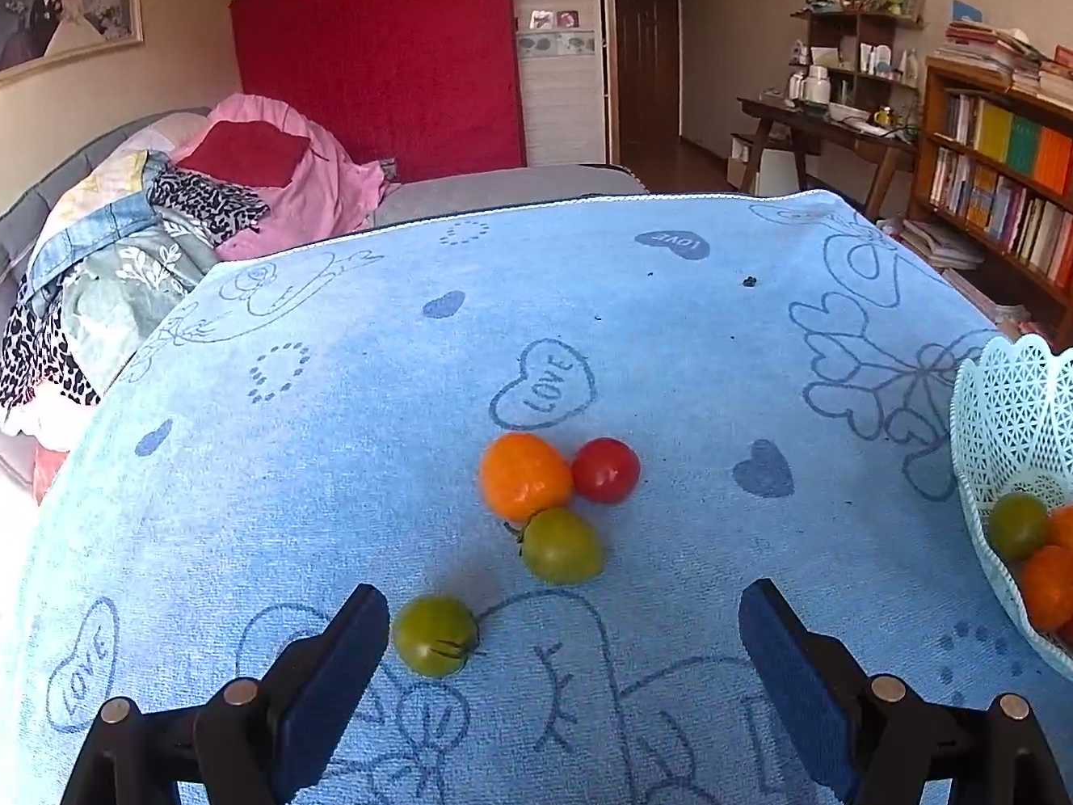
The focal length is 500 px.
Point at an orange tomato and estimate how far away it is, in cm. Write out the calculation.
Location: (526, 478)
Endpoints: (481, 493), (562, 457)
Apparent size = √((562 - 481)² + (493 - 457)²) = 89 px
Actual size ≈ 3.6 cm
Distance = focal length × actual size / apparent size = 500 × 3.6 / 89 = 20.2 cm
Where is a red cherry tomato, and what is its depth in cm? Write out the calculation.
Location: (607, 467)
Endpoints: (572, 471), (639, 471)
Apparent size = 639 - 572 = 67 px
Actual size ≈ 2.8 cm
Distance = focal length × actual size / apparent size = 500 × 2.8 / 67 = 20.9 cm
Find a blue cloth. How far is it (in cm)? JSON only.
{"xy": [602, 795], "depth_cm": 13.2}
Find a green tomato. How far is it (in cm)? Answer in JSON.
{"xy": [436, 631], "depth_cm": 15.3}
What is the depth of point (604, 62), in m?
2.533
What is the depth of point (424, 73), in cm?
218.6
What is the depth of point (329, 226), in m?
1.342
